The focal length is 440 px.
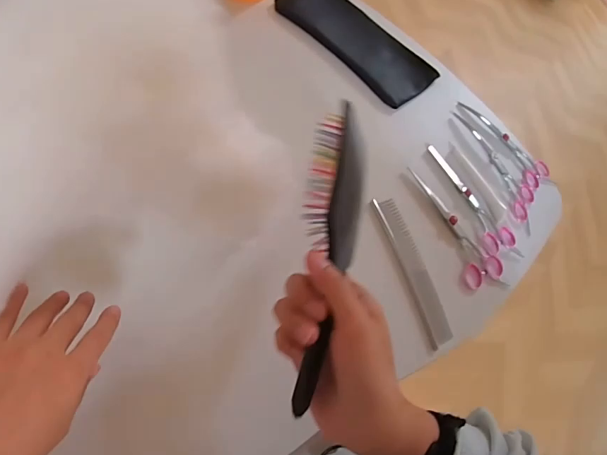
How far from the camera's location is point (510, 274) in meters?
0.442

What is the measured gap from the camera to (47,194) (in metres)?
0.193

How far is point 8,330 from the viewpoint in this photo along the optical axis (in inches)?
8.73

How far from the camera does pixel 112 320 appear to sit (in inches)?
10.99

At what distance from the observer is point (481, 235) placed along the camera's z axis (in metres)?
0.451

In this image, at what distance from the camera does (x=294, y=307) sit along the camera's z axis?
0.277 m

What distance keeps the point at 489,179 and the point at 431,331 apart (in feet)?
0.638

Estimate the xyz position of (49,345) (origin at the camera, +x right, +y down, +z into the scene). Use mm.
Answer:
(-148, 72, 219)

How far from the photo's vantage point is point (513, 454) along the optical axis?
0.291m

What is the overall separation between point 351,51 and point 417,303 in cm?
29.7

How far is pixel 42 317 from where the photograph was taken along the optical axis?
246 millimetres

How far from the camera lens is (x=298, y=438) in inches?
13.66

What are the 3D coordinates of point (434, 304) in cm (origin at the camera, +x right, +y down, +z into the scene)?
(13.3, 7.1, 41.0)

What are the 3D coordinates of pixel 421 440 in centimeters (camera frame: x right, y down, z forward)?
(9.0, 13.7, 26.4)
